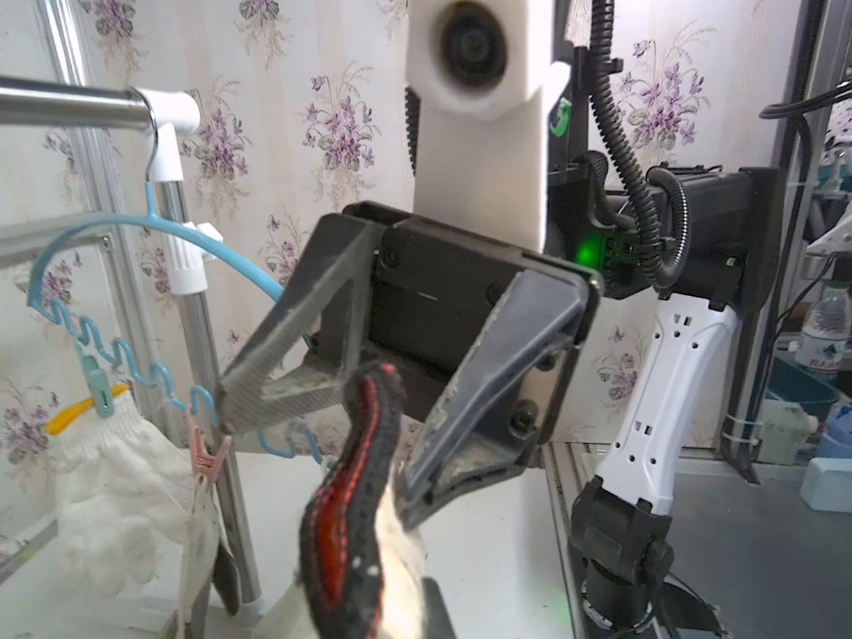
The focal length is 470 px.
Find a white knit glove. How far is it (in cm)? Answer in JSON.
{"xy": [124, 473], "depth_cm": 48.1}
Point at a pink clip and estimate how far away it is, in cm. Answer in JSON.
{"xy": [207, 461], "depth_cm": 39.5}
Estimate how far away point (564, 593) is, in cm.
54.7
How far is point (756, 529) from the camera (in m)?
0.620
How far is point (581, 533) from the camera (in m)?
0.475
